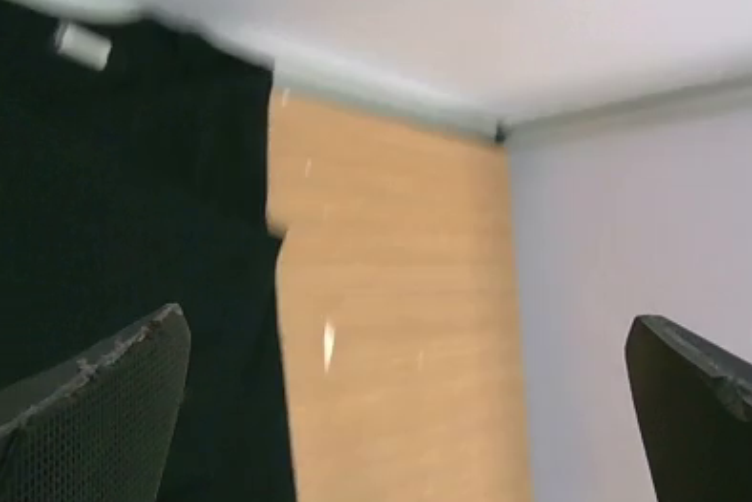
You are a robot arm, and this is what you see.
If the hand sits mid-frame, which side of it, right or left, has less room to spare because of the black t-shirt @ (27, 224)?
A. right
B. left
B.
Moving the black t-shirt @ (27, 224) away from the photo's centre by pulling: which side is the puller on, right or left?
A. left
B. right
A.
